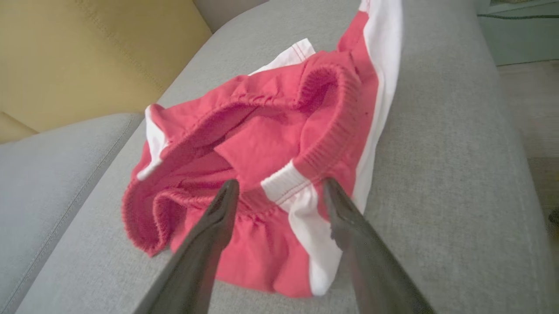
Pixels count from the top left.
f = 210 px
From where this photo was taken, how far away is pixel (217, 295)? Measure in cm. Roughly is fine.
about 14 cm
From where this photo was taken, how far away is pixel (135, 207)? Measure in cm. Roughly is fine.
about 15 cm
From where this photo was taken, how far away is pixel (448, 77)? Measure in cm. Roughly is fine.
about 19 cm
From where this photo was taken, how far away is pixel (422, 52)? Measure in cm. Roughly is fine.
about 21 cm
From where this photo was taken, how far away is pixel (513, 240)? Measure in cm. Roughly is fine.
about 12 cm
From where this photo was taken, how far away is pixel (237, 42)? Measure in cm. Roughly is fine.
about 39 cm
